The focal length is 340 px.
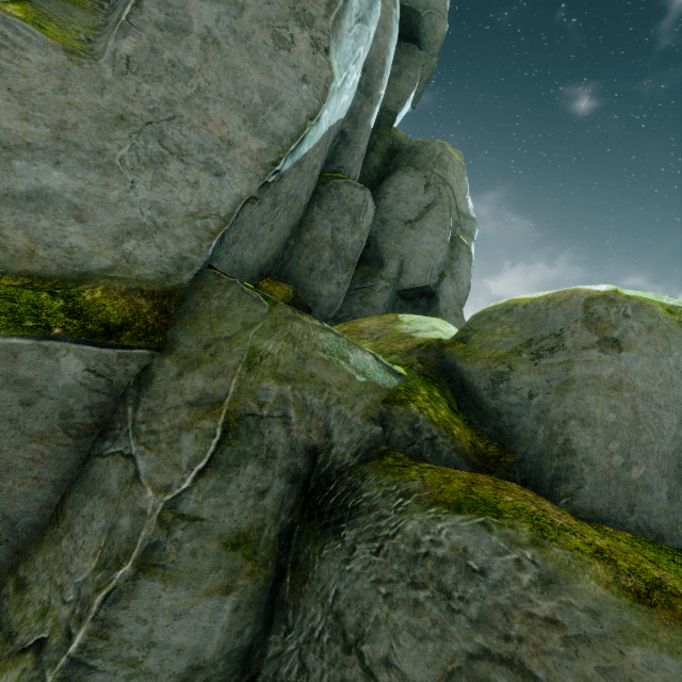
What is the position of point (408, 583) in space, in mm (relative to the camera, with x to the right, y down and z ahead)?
(548, 1965, 2764)

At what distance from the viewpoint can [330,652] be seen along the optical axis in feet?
9.50

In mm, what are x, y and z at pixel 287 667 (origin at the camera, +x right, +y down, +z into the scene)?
(-466, 2830, 2955)

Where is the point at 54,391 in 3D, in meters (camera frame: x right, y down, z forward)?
(-2.52, 0.45, 3.00)

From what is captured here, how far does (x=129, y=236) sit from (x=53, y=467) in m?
2.63

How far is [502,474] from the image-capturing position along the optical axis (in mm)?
3535

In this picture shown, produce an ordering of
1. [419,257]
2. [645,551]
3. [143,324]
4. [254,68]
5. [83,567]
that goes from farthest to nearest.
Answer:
[419,257]
[254,68]
[143,324]
[645,551]
[83,567]

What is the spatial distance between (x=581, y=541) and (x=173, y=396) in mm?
3510

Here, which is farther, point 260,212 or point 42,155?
point 260,212

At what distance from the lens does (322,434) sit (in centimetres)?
343

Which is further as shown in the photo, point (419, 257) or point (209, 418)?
point (419, 257)

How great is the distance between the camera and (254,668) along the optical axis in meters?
2.89

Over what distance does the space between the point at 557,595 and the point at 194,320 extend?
13.0 ft

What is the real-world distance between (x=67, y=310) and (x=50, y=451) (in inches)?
51.6

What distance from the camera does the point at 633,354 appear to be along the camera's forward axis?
11.5 ft

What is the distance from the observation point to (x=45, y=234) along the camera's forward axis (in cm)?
377

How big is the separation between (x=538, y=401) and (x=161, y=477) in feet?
12.2

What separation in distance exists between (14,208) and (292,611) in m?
4.97

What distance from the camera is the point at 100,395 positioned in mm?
3211

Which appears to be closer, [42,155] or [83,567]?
[83,567]

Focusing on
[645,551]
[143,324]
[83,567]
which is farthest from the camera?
[143,324]

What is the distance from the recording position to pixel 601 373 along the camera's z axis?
11.4 ft

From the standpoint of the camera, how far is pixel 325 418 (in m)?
3.41
